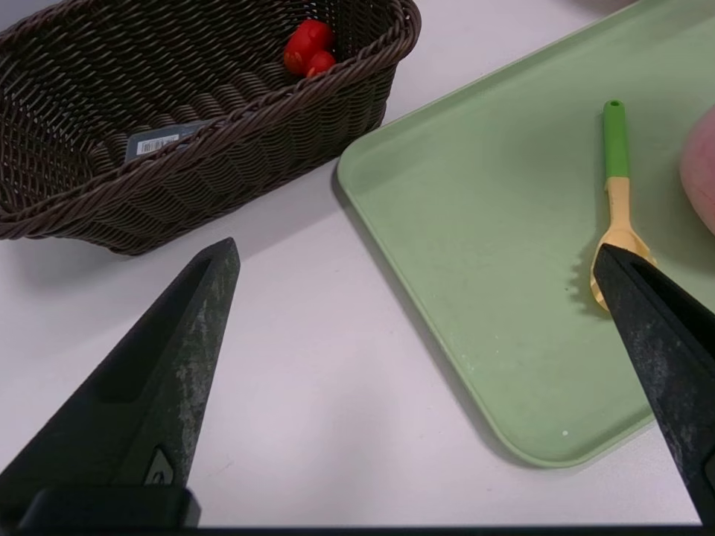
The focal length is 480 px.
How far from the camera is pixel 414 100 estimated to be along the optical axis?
0.400 metres

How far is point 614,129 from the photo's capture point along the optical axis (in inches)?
12.93

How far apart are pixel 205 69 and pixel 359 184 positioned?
186 millimetres

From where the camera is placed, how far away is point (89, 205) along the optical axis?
0.900 ft

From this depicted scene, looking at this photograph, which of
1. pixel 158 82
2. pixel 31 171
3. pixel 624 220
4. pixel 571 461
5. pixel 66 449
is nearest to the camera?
pixel 66 449

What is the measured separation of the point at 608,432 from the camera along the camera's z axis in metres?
0.249

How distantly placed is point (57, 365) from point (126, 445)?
33.1 cm

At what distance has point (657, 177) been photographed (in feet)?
1.040

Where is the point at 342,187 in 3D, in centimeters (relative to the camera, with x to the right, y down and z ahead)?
(-1.0, -5.9, 35.5)

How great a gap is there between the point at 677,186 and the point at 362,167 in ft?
0.722

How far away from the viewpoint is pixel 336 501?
263 mm

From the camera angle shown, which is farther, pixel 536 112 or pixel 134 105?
pixel 134 105

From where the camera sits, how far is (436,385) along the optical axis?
0.282 meters

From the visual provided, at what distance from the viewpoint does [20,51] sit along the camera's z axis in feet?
1.204

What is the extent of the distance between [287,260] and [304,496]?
6.15 inches

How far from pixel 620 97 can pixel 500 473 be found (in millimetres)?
290

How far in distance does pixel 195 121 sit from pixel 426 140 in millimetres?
200

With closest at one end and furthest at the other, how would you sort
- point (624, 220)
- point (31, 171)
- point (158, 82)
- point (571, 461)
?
point (571, 461) < point (624, 220) < point (31, 171) < point (158, 82)

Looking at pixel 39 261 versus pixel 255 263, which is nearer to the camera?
pixel 255 263

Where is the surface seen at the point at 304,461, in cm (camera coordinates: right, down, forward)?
(-3.0, 11.2, 27.7)

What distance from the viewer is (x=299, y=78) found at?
416 millimetres

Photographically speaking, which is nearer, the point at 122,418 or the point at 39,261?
the point at 122,418

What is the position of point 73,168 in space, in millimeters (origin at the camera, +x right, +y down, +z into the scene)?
(-230, -81, 398)
